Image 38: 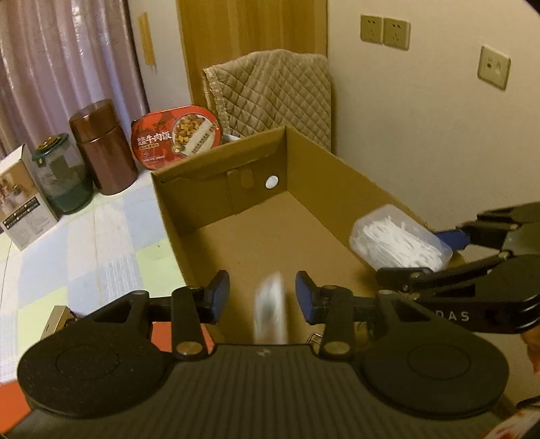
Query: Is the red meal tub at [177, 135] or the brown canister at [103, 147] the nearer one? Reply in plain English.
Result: It's the brown canister.
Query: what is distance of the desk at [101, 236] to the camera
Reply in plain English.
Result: That's 40.0 cm.
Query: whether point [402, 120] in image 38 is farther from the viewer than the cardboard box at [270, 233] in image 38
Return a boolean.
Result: true
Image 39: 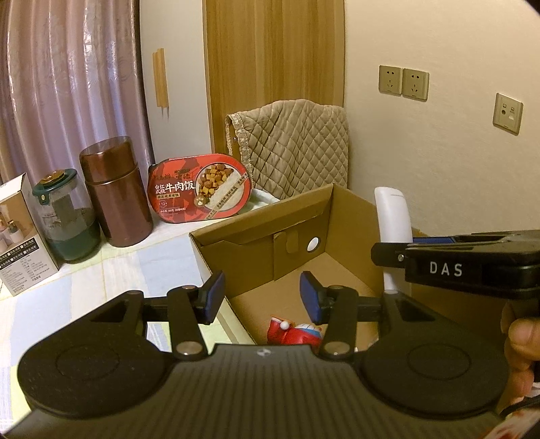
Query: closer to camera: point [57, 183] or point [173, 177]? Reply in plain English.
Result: That's point [57, 183].
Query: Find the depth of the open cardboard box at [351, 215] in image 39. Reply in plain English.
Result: The open cardboard box at [351, 215] in image 39 sits about 33.8 cm away.
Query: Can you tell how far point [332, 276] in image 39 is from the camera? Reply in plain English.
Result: I'd say 36.9 cm.
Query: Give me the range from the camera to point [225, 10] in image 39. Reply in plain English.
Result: It's 43.4 cm away.
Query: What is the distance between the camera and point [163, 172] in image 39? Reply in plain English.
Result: About 46.5 cm.
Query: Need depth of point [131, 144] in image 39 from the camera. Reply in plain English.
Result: 39.9 cm.
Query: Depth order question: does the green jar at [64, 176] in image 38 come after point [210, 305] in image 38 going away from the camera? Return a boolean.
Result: true
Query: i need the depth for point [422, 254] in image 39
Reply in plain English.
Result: Somewhere near 12.5 cm.
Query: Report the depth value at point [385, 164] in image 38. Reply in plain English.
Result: Depth: 78.3 cm.
